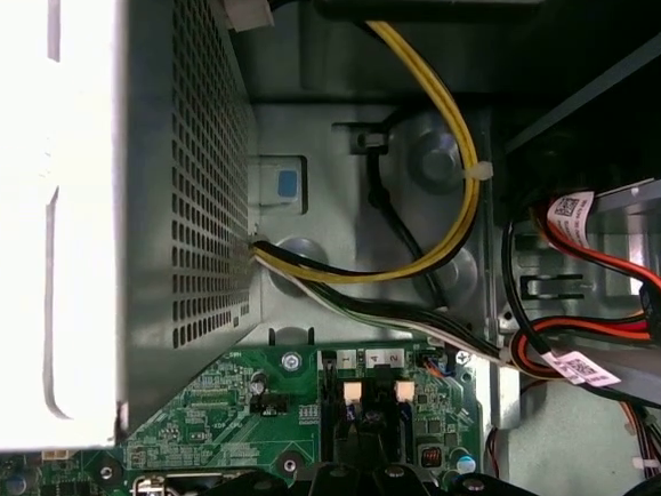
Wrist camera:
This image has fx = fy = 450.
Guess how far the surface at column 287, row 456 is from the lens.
It's roughly 0.186 m from the lens.
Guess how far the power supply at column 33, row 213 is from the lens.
It's roughly 0.049 m from the lens.
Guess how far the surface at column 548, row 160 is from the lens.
It's roughly 0.161 m from the lens.
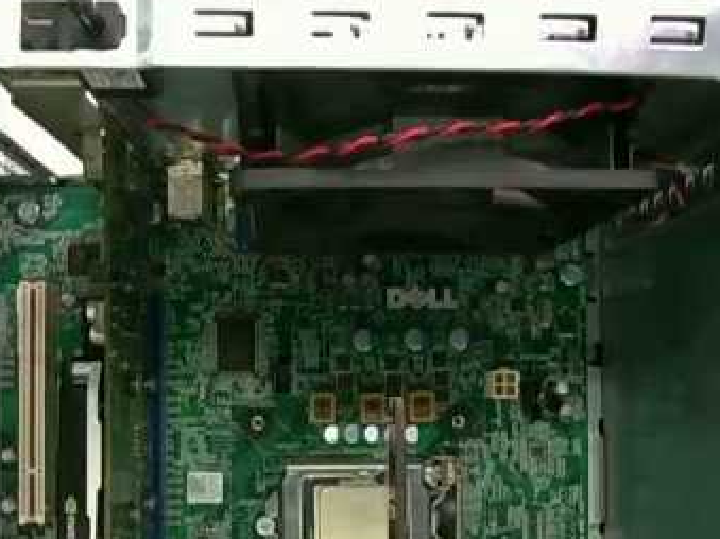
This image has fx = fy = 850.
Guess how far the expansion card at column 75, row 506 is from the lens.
It's roughly 0.233 m from the lens.
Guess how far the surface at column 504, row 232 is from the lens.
It's roughly 0.240 m from the lens.
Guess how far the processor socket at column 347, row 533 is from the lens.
It's roughly 0.299 m from the lens.
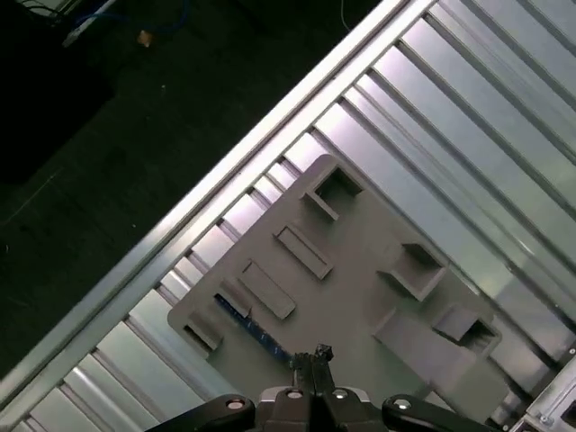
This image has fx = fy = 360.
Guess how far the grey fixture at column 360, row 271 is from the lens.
It's roughly 0.318 m from the lens.
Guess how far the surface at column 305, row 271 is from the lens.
It's roughly 0.316 m from the lens.
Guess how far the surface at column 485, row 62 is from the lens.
It's roughly 0.340 m from the lens.
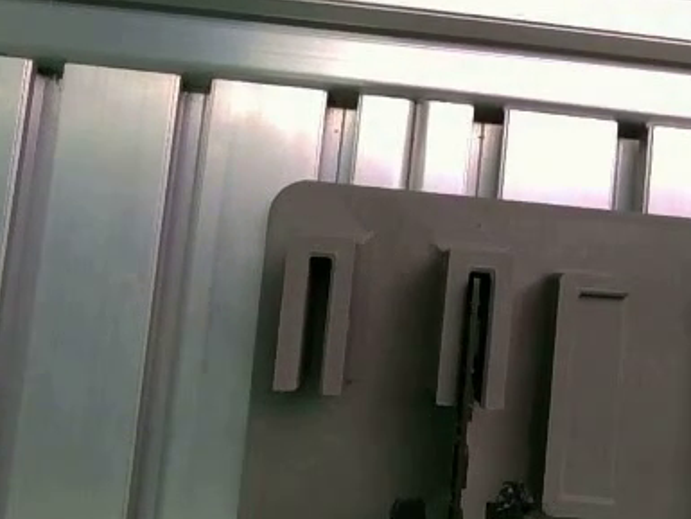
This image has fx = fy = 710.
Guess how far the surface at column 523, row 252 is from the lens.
It's roughly 0.180 m from the lens.
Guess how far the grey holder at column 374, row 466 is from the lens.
It's roughly 0.182 m from the lens.
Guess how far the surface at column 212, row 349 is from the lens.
It's roughly 0.190 m from the lens.
